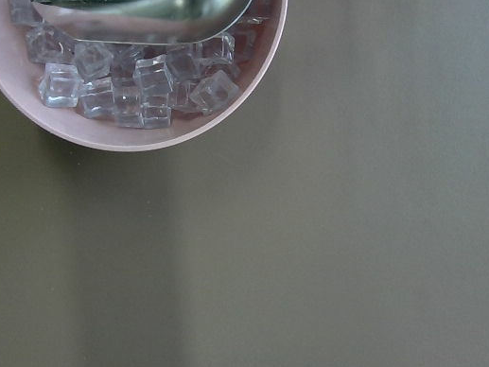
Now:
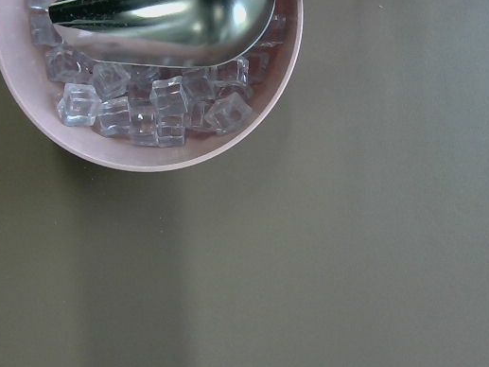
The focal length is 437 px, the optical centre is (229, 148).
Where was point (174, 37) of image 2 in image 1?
[156, 13]
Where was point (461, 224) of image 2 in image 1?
[454, 204]
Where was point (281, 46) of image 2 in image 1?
[267, 23]
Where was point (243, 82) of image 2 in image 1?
[229, 60]
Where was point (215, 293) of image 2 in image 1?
[205, 278]
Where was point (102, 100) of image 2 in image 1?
[85, 80]
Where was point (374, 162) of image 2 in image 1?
[365, 142]
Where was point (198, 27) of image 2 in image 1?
[180, 2]
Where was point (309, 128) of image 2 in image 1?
[299, 108]
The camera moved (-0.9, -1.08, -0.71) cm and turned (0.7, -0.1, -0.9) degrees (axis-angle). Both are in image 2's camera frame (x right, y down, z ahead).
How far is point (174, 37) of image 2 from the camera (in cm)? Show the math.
In image 1: (156, 13)
Lens distortion: small
Corrected for the turn = (156, 13) rotated by (-0.7, 0.1, 0.9) degrees = (159, 18)
Shift in y = 18 − 37 = -19 px
Pixels from centre = 18 − 148 = -130 px
Depth = (focal length × move down − pixels from centre × move ahead) ÷ shift = (437 × (-1.08) − (-130) × (-0.71)) ÷ (-19) = (-471.96 − 92.3) ÷ (-19) = -564.26 ÷ (-19) = 29.7 cm
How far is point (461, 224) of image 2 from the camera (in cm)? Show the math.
In image 1: (454, 204)
Lens distortion: small
Corrected for the turn = (454, 204) rotated by (-0.7, 0.1, 0.9) degrees = (454, 213)
Shift in y = 213 − 224 = -11 px
Pixels from centre = 213 − 148 = 65 px
Depth = (focal length × move down − pixels from centre × move ahead) ÷ shift = (437 × (-1.08) − 65 × (-0.71)) ÷ (-11) = (-471.96 − (-46.15)) ÷ (-11) = -425.81 ÷ (-11) = 38.7 cm
